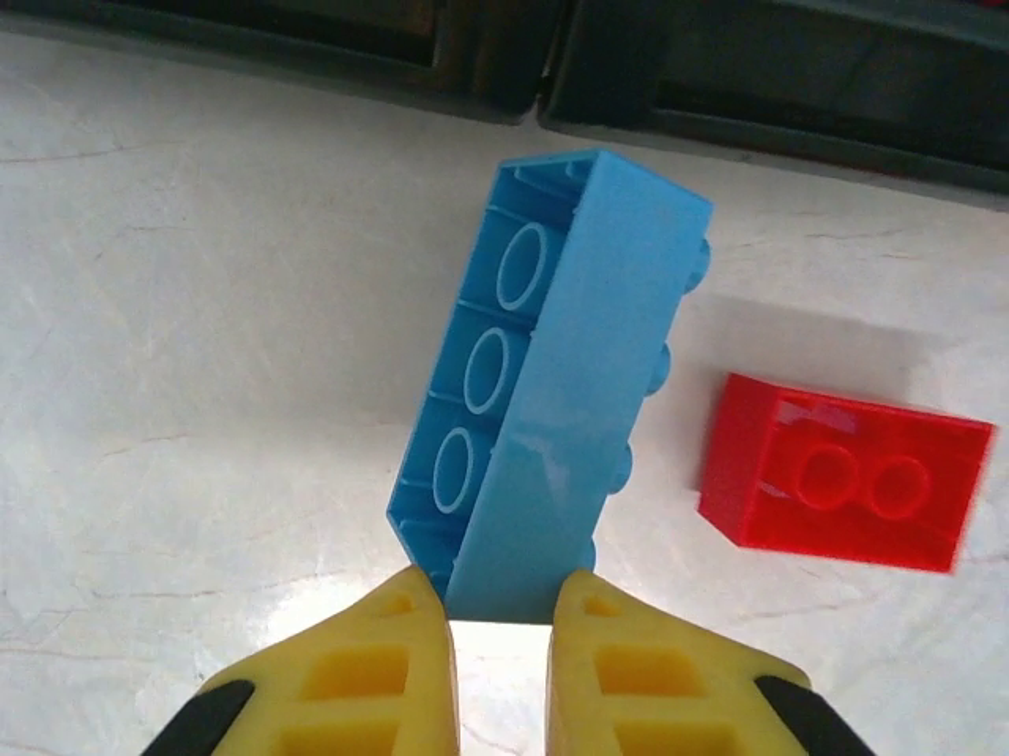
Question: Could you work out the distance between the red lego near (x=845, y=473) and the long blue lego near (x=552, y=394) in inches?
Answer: 3 in

